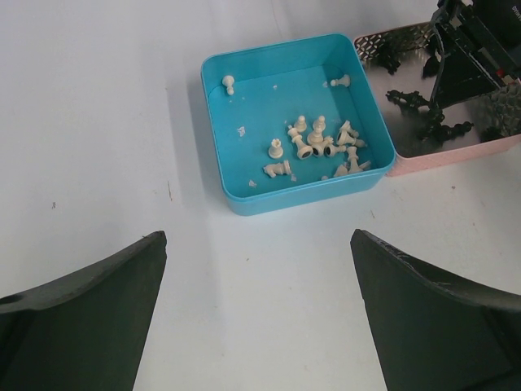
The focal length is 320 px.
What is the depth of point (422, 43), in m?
0.42
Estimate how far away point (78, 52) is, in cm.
45.0
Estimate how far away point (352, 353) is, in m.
0.32
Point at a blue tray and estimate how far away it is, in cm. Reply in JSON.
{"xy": [282, 79], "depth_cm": 42.4}
